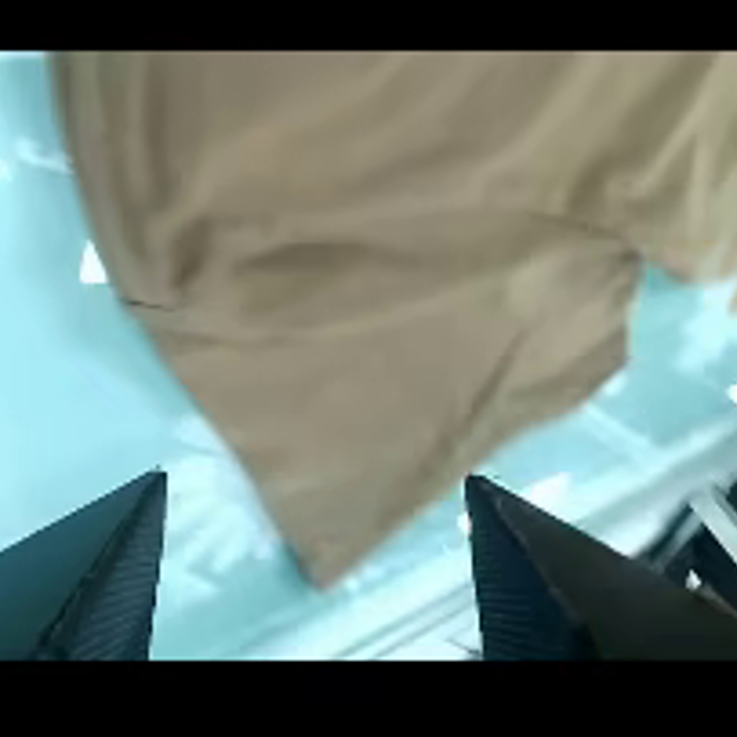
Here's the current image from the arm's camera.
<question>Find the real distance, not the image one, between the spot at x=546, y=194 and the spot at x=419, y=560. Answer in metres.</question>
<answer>0.215 m</answer>
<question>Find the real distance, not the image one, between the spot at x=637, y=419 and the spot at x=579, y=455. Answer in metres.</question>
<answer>0.048 m</answer>
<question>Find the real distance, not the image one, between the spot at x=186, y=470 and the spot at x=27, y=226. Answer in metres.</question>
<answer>0.110 m</answer>
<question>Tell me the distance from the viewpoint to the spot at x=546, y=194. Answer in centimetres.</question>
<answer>29.7 cm</answer>
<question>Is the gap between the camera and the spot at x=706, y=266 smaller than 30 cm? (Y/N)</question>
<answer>N</answer>
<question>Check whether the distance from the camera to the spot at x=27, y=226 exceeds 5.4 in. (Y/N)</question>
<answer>Y</answer>
